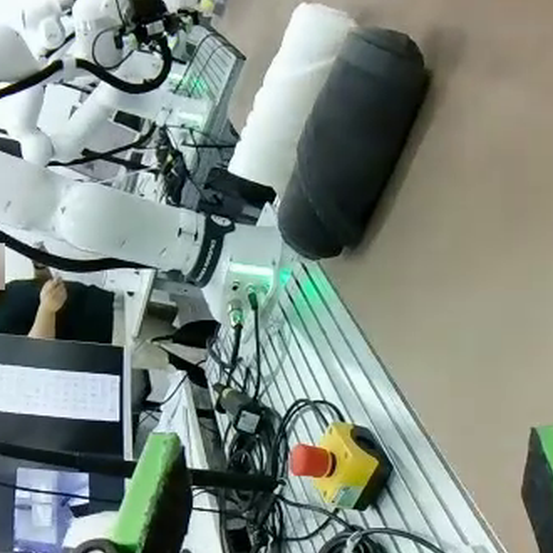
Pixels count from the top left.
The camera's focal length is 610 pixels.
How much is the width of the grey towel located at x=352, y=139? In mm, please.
87 mm
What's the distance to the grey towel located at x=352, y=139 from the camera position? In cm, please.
49.4 cm
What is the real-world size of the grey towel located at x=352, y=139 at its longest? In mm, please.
210 mm
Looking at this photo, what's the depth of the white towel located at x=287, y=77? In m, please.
0.632 m
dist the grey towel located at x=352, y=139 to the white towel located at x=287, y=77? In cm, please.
18.8 cm
